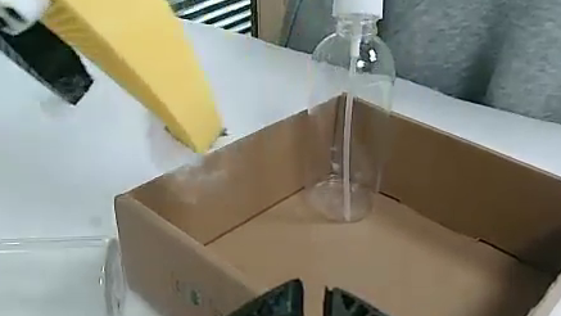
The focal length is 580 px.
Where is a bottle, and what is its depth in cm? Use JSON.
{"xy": [351, 63], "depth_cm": 26.7}
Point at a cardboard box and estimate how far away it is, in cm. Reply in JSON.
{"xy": [474, 238], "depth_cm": 31.0}
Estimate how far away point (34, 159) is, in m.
0.35
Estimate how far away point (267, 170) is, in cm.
30.5
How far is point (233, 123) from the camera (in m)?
0.40
